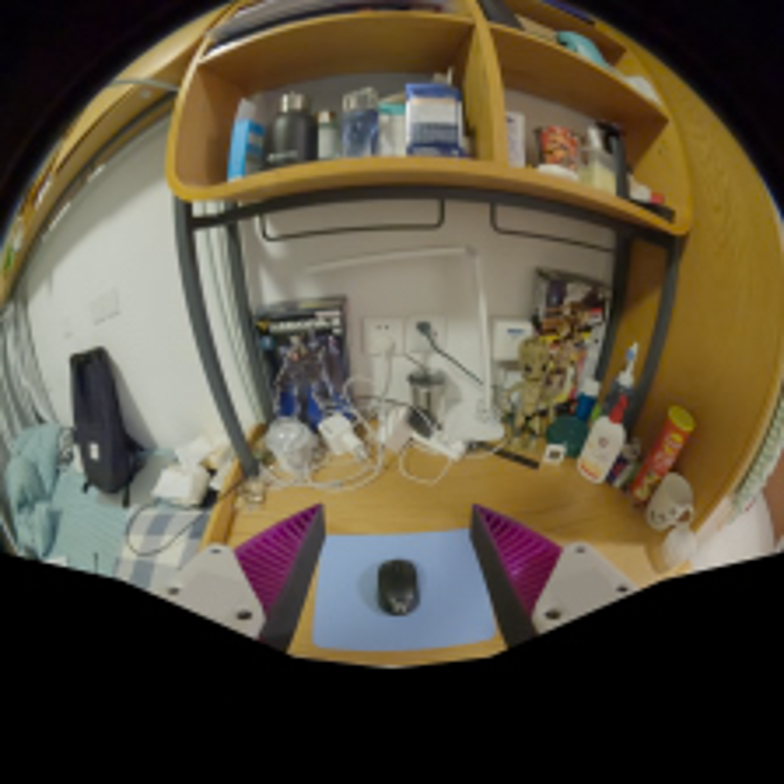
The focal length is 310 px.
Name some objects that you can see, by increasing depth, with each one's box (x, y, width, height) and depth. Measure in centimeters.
blue mouse pad: [312, 528, 185, 123]; 35.7 cm
black computer mouse: [378, 560, 42, 56]; 37.0 cm
white bottle: [578, 396, 48, 87]; 49.1 cm
white power strip: [413, 430, 53, 32]; 61.5 cm
white power adapter: [378, 406, 35, 46]; 61.7 cm
gold robot figurine: [504, 336, 49, 112]; 62.5 cm
white power adapter: [318, 413, 46, 45]; 64.2 cm
white desk lamp: [304, 245, 200, 196]; 70.8 cm

